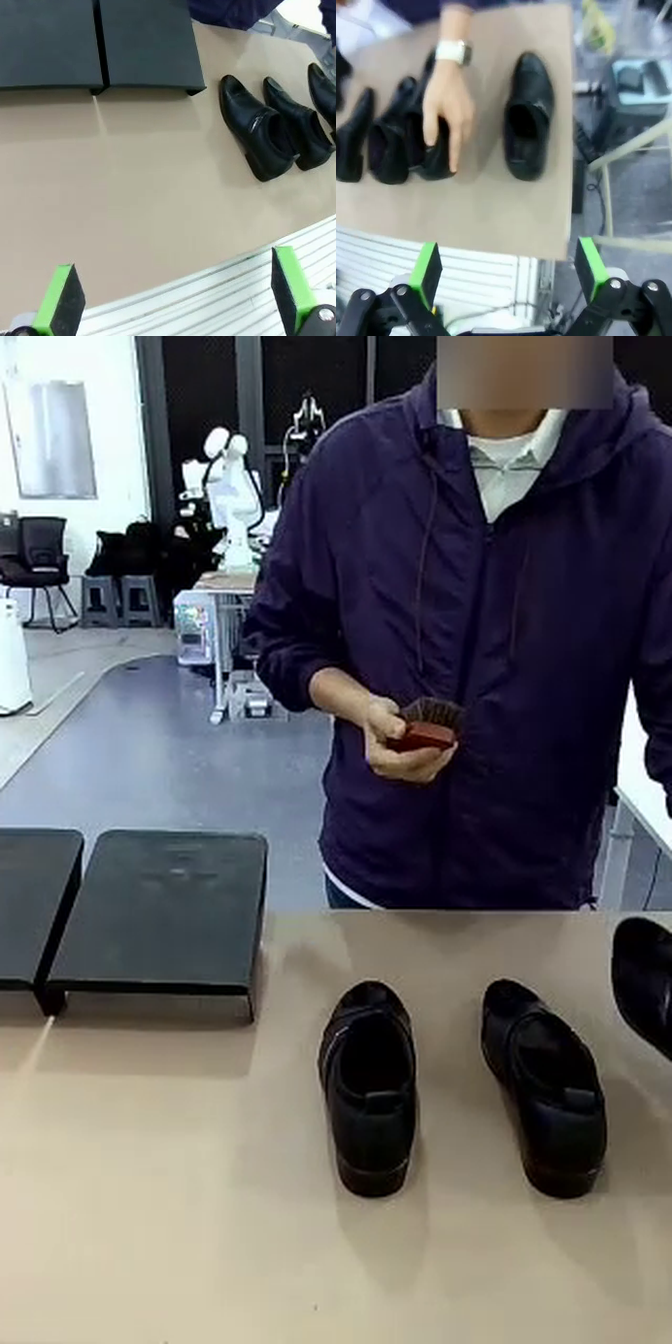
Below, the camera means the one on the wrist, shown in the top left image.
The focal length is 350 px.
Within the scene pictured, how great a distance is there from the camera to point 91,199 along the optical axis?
0.557m

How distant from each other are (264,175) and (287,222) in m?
0.126

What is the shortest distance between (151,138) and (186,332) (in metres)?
0.403

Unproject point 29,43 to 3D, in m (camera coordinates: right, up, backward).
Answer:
(-0.226, 0.203, -0.522)

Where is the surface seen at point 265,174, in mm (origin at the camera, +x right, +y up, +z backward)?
(205, -14, -723)

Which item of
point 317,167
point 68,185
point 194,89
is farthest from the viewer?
point 317,167

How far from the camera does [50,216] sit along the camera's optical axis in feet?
1.679

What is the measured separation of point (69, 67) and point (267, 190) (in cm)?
48.4

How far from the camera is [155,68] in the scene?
2.126ft

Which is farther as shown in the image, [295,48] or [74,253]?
[295,48]

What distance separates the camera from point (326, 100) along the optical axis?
90.9 centimetres

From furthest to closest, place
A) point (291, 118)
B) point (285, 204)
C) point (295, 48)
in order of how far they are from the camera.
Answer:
point (295, 48)
point (291, 118)
point (285, 204)

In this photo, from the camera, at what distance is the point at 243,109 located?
761 millimetres

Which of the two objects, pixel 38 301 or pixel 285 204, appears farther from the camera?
pixel 285 204

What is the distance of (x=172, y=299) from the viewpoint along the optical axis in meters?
0.695

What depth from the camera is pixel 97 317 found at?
0.612 metres

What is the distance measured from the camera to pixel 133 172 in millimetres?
615

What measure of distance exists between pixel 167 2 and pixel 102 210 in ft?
1.477

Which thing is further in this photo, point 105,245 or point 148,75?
point 148,75

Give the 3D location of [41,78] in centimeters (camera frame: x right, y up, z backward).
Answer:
(-20.2, 14.2, -52.5)

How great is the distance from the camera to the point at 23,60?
1.683ft

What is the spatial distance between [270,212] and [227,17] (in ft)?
1.830

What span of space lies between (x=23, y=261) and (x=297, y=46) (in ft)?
3.616
